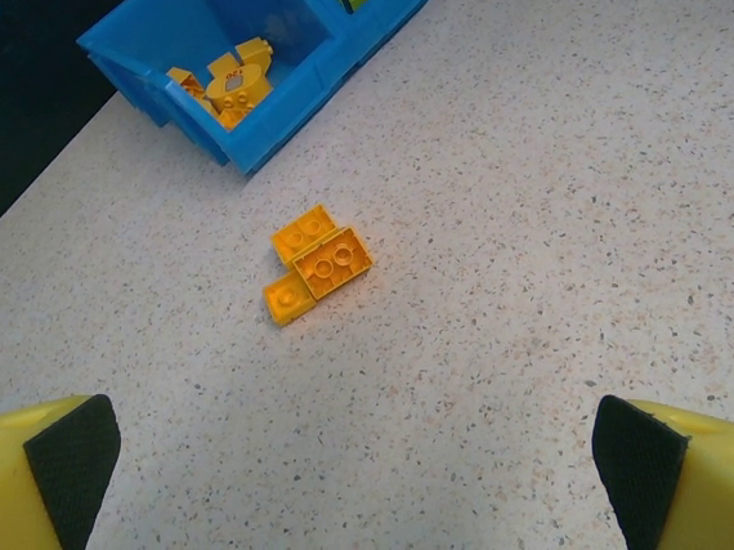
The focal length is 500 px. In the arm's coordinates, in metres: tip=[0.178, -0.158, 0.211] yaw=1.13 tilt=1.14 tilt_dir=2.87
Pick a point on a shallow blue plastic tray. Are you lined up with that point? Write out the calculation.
Shallow blue plastic tray: at (321, 80)
Going straight down, the gripper lands at: (493, 539)
Offset right in the image ~ -0.091 m
Offset up in the image ~ 0.352 m
Image right, in the arm's axes = (cos(yaw), sin(yaw)) = (cos(1.13), sin(1.13)) = (0.427, 0.904)
Image up, in the arm's axes = (-sin(yaw), cos(yaw)) = (-0.904, 0.427)
Move = offset right * image right + offset up * image up = -0.091 * (0.427, 0.904) + 0.352 * (-0.904, 0.427) = (-0.357, 0.068) m
New position = tip + move = (0.178, -0.158) + (-0.357, 0.068) = (-0.179, -0.090) m
Length of the move = sqrt((-0.357)**2 + 0.068**2) = 0.363 m
Lined up (within 0.02 m)? 0.363 >= 0.02, so no
